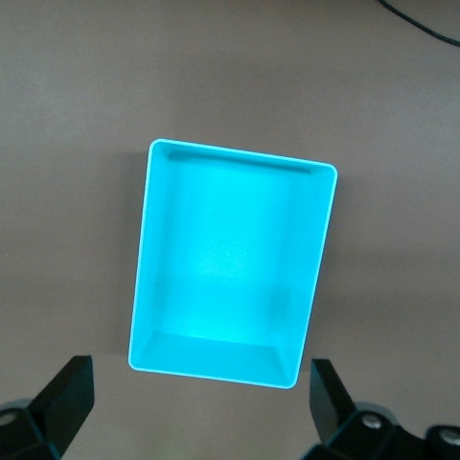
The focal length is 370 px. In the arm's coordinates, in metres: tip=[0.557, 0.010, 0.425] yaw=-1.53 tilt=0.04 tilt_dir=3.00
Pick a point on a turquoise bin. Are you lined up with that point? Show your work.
Turquoise bin: at (237, 219)
Going straight down, the gripper lands at: (222, 227)
Error right in the image ≈ 0.023 m
Error up in the image ≈ 0.011 m
Image right, in the arm's axes = (cos(yaw), sin(yaw)) = (cos(-1.53), sin(-1.53)) = (0.041, -0.999)
Image up, in the arm's axes = (-sin(yaw), cos(yaw)) = (0.999, 0.041)
Move = error right * image right + error up * image up = 0.023 * (0.041, -0.999) + 0.011 * (0.999, 0.041) = (0.012, -0.023) m
Target = tip + move = (0.557, 0.010) + (0.012, -0.023) = (0.569, -0.013) m
Length of the move = sqrt(0.012^2 + (-0.023)^2) = 0.026 m
Lined up (within 0.02 m)? 0.026 >= 0.02, so no
